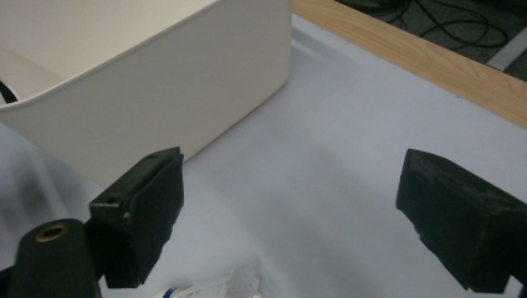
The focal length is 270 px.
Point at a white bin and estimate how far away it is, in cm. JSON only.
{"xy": [136, 75], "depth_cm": 17.7}
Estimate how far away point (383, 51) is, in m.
0.388
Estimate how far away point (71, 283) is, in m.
0.047
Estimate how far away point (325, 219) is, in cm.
24.4
